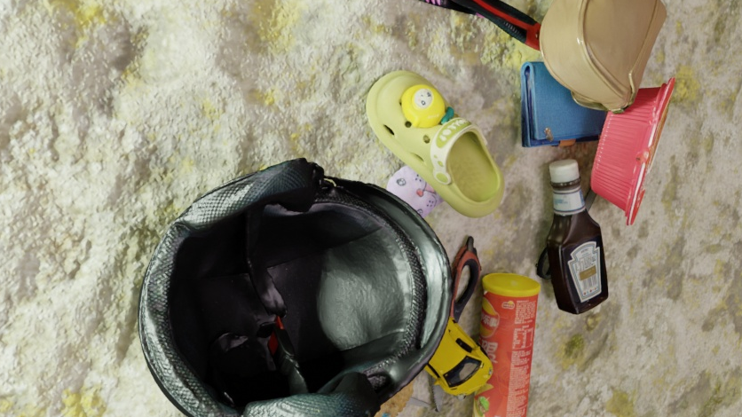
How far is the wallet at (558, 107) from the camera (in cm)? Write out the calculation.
Edges: (535, 61), (535, 147)
True size ≈ 10.7 cm
Size in pixels = 147 − 61 = 86 px
Focal length ≈ 810 px
Distance = focal length × true size / size in pixels = 810 × 10.7 / 86 = 100.8 cm
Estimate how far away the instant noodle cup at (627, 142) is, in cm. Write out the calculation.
Edges: (669, 78), (627, 225)
True size ≈ 19.2 cm
Size in pixels = √((669 − 627)² + (225 − 78)²) = 153 px
Distance = focal length × true size / size in pixels = 810 × 19.2 / 153 = 101.6 cm
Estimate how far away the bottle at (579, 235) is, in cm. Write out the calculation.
Edges: (561, 159), (582, 312)
True size ≈ 19.8 cm
Size in pixels = √((582 − 561)² + (312 − 159)²) = 154 px
Distance = focal length × true size / size in pixels = 810 × 19.8 / 154 = 104.1 cm
